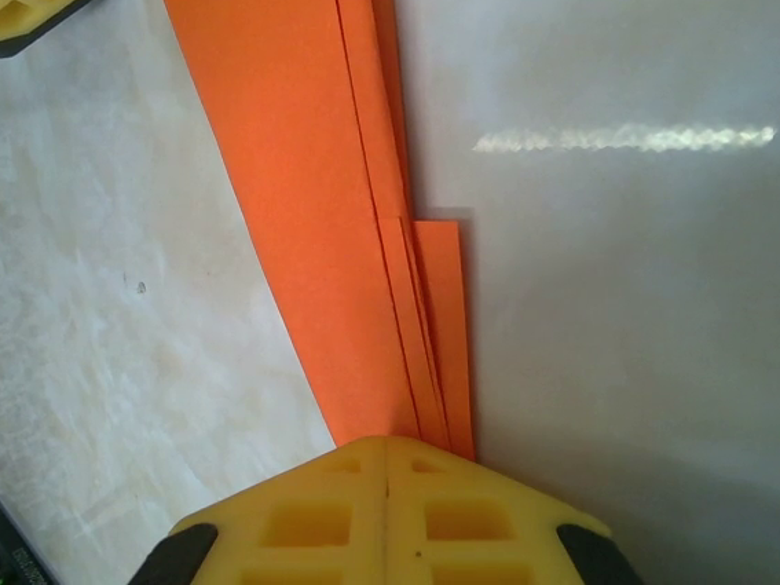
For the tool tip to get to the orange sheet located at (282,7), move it 1.6 centimetres left, 7.1 centimetres up and 2.1 centimetres forward.
